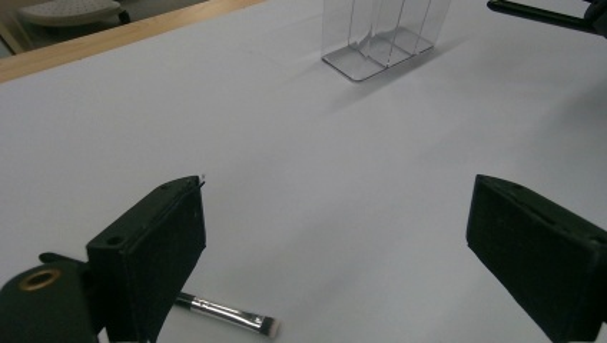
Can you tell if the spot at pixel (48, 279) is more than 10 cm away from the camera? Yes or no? no
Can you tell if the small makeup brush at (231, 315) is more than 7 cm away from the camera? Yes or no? yes
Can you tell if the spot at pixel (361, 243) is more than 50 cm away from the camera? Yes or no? no
